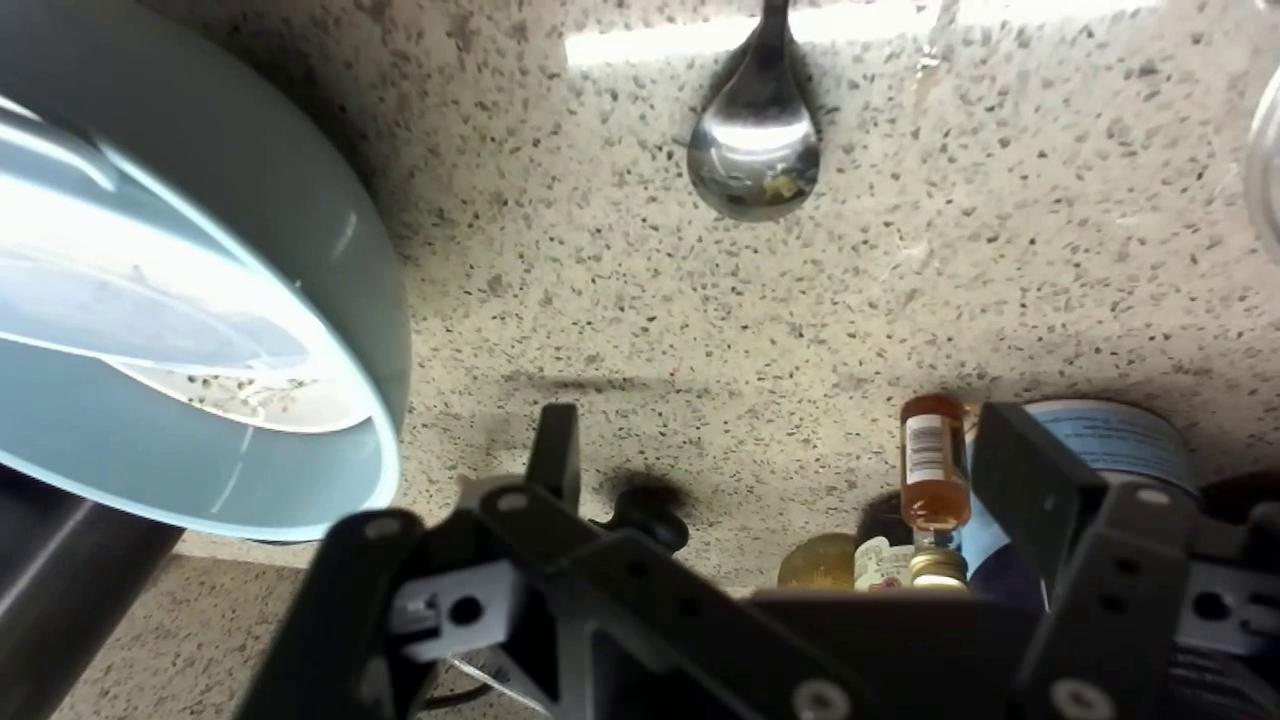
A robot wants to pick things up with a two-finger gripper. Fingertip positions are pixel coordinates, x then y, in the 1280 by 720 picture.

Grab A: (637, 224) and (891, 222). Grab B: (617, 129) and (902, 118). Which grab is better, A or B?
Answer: B

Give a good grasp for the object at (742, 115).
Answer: [[653, 142], [859, 133]]

